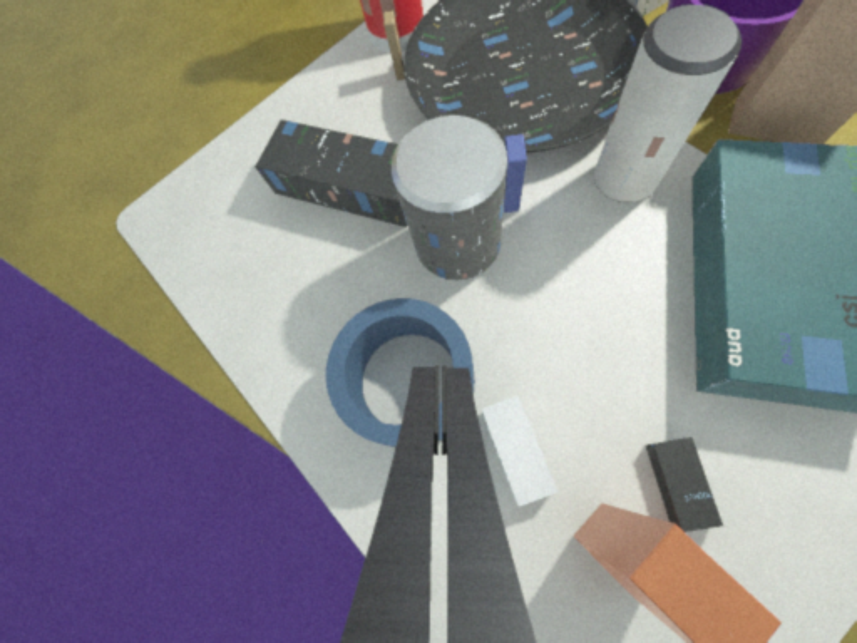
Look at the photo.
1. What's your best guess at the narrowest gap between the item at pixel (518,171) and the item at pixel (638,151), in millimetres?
66 mm
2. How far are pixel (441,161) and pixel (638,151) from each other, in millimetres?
149 mm
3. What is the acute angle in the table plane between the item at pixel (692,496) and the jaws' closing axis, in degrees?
80 deg
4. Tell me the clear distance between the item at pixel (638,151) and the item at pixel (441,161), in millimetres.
92 mm
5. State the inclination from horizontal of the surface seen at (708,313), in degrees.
90 deg
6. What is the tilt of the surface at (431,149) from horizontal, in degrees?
0 deg
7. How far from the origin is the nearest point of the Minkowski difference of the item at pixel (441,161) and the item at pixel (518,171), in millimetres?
12 mm
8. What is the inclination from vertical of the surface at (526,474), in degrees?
90 deg
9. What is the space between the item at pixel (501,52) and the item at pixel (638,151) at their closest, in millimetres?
10 mm
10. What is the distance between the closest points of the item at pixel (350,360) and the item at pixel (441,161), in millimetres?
38 mm
